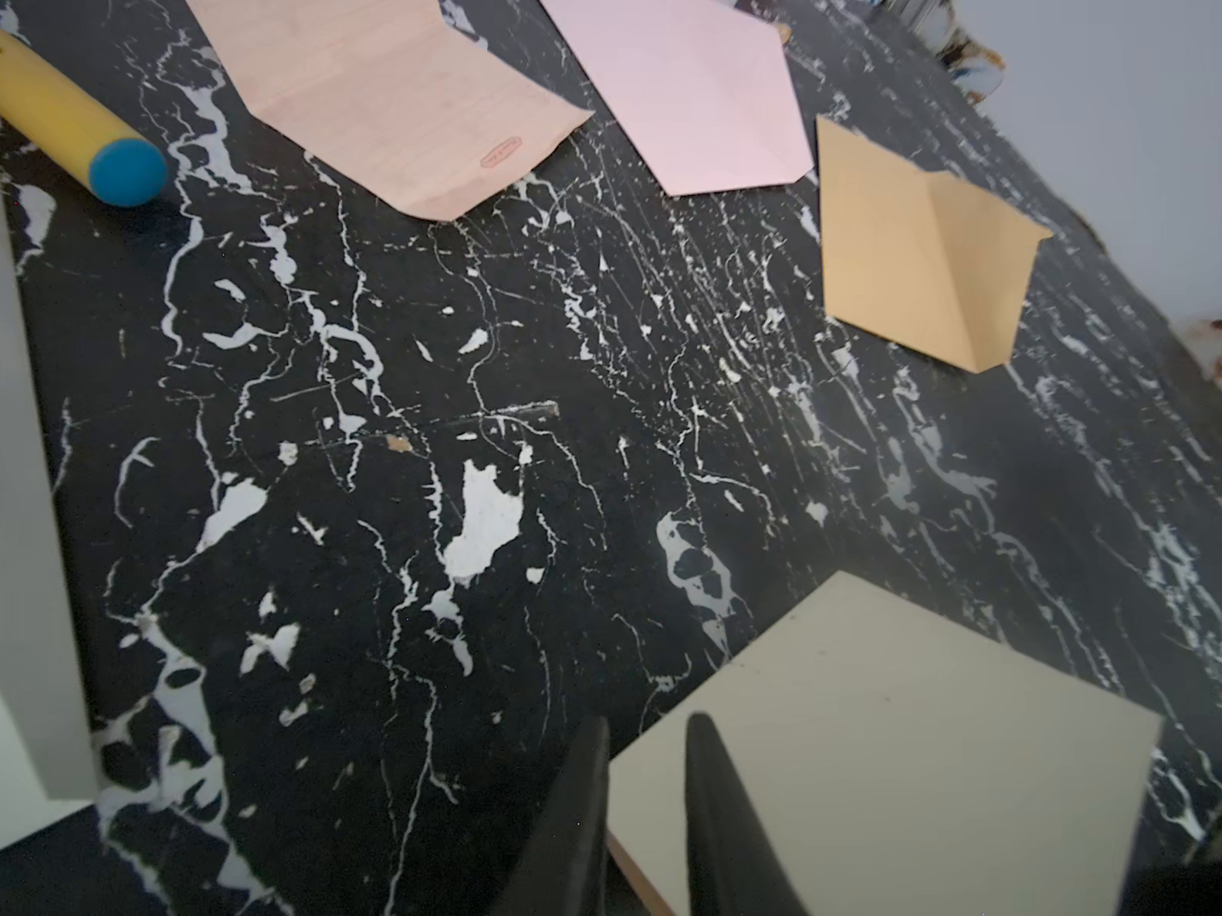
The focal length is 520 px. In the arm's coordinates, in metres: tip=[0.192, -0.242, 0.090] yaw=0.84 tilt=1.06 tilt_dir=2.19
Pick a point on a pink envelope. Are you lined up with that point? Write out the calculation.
Pink envelope: at (684, 64)
Spot straight below the gripper: (554, 761)
Gap right in the picture ~ 0.052 m
Gap up in the picture ~ 0.413 m
Picture right, in the arm's axes = (cos(yaw), sin(yaw)) = (cos(0.84), sin(0.84)) = (0.667, 0.745)
Picture up, in the arm's axes = (-sin(yaw), cos(yaw)) = (-0.745, 0.667)
Move = gap right * picture right + gap up * picture up = 0.052 * (0.667, 0.745) + 0.413 * (-0.745, 0.667) = (-0.273, 0.314) m
Target = tip + move = (0.192, -0.242) + (-0.273, 0.314) = (-0.081, 0.072) m
Length of the move = sqrt((-0.273)**2 + 0.314**2) = 0.416 m
Lined up (within 0.02 m)? 0.416 >= 0.02, so no
